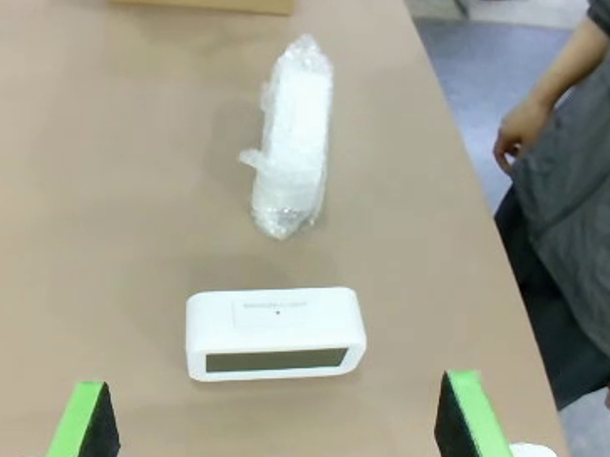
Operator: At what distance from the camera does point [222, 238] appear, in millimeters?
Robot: Close to 561 millimeters.
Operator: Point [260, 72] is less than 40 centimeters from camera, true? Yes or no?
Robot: No.
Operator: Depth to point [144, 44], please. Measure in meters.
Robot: Point [144, 44] sits about 0.688 meters away.
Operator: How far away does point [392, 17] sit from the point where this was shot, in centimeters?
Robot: Its depth is about 78.0 centimeters.
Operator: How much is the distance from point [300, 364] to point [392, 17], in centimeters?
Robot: I'd say 51.0 centimeters.
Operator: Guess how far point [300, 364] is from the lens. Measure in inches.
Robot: Point [300, 364] sits about 18.6 inches away.
